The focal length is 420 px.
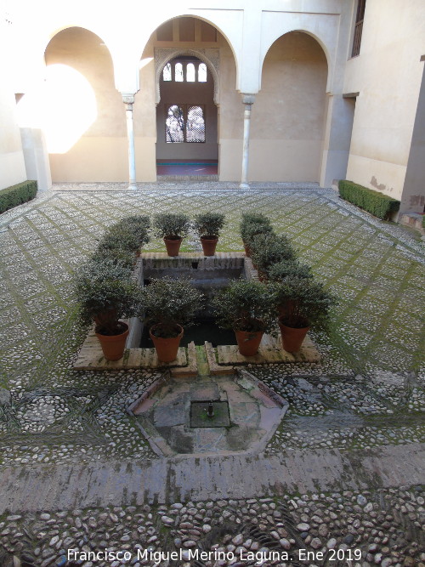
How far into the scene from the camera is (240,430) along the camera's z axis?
10.5ft

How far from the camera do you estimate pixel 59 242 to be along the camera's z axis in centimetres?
794

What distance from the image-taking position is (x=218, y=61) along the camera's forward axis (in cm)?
1460

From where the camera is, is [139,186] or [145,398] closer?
[145,398]

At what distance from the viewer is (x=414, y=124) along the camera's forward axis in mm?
9188

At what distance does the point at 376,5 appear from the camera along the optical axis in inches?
428

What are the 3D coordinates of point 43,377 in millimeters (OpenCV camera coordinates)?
(-1530, 848, 3766)

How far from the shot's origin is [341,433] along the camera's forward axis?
10.2 ft

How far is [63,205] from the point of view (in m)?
11.4

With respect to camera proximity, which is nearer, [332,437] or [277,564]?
[277,564]

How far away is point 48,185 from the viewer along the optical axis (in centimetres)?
1357

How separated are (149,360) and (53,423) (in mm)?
1035

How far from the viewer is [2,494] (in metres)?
2.54

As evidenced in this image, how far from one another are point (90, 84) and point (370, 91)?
9.09 meters

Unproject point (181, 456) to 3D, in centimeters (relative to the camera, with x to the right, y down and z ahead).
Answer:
(-21, 120, 286)

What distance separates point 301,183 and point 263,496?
14532 millimetres

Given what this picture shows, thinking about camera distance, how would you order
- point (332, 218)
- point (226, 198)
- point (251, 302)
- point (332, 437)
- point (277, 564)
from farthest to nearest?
point (226, 198) → point (332, 218) → point (251, 302) → point (332, 437) → point (277, 564)

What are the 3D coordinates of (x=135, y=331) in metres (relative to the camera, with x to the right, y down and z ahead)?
(-0.96, 0.59, 5.19)

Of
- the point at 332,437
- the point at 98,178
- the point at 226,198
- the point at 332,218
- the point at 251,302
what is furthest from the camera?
the point at 98,178

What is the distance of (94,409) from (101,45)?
14.1 m

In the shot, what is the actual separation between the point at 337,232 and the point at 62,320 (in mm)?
6379

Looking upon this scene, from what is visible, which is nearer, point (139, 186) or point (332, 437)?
point (332, 437)

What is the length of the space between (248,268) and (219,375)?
2.61 m
